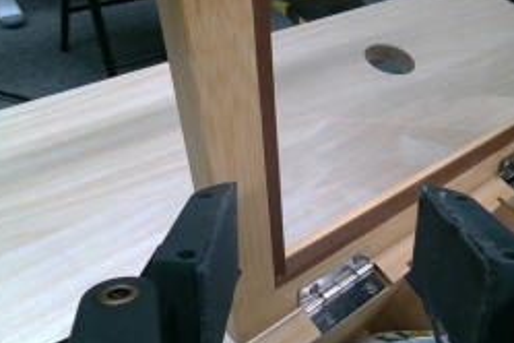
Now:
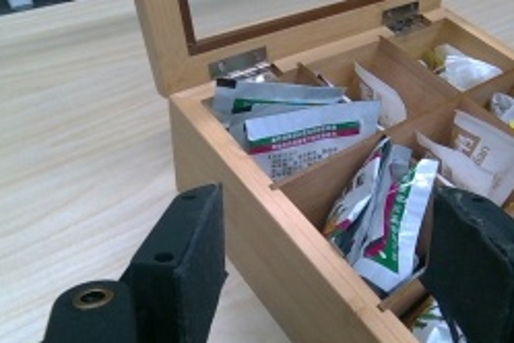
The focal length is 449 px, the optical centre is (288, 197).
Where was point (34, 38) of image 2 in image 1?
[32, 148]
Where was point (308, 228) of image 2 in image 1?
out of view
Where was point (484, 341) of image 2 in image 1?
on the gripper
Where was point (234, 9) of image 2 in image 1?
[330, 201]
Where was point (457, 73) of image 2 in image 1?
out of view
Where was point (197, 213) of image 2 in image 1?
on the gripper
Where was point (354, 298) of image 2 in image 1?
out of view
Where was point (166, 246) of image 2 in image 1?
on the gripper
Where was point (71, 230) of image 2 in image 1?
out of view
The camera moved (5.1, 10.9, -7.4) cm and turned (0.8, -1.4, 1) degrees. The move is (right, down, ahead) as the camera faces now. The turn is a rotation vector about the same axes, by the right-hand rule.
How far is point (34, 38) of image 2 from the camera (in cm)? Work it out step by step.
Match in image 1: (32, 148)
Lens distortion: small
With the camera's turn undone = (32, 148) rotated by (-0.8, 1.4, -1) degrees = (46, 159)
Parallax in y = 159 - 38 = 121 px
Pixels from centre = 159 - 197 = -38 px
Depth = (focal length * move down - pixels from centre * move ahead) / parallax = (449 * 10.9 - (-38) * (-7.4)) / 121 = (4894.1 - 281.2) / 121 = 4612.9 / 121 = 38.1 cm
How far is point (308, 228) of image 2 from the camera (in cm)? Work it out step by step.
Match in image 1: out of view, so can't triangulate
Depth ≈ 18.7 cm
